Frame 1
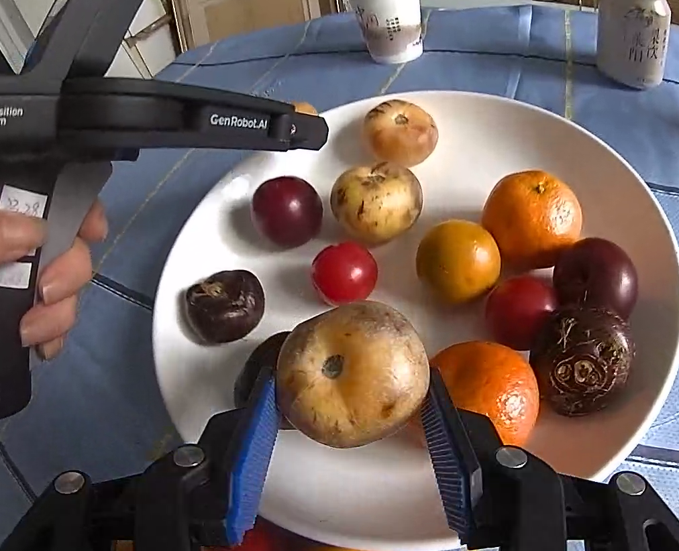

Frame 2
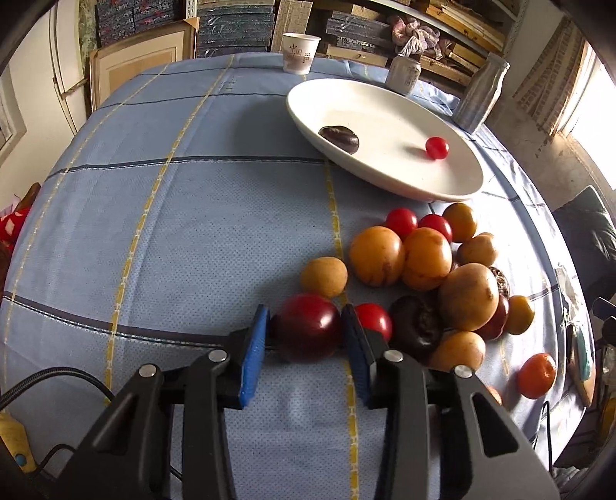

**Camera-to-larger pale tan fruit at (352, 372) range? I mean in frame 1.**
10.4 cm

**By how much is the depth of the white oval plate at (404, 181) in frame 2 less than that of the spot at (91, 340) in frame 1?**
8.4 cm

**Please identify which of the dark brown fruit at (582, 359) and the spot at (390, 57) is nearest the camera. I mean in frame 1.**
the dark brown fruit at (582, 359)

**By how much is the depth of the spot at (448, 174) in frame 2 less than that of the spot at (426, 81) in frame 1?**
8.1 cm

